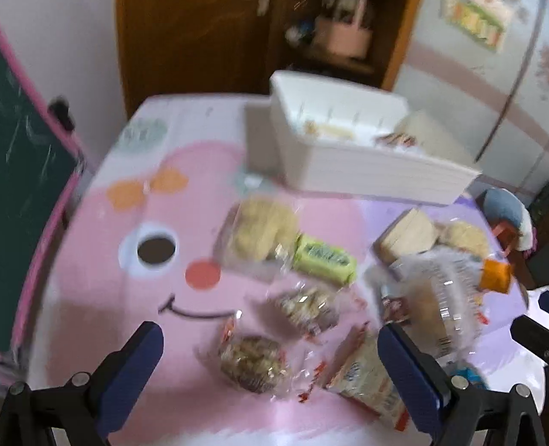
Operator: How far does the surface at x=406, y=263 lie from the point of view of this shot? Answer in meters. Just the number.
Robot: 0.229
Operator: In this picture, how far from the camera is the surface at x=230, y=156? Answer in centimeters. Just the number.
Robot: 37.2
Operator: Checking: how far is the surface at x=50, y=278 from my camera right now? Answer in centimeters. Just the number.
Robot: 20.5
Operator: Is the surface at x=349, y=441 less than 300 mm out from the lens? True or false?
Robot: true
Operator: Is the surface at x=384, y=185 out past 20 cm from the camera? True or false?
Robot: true
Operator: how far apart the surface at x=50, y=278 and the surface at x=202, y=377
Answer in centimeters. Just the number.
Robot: 20.2
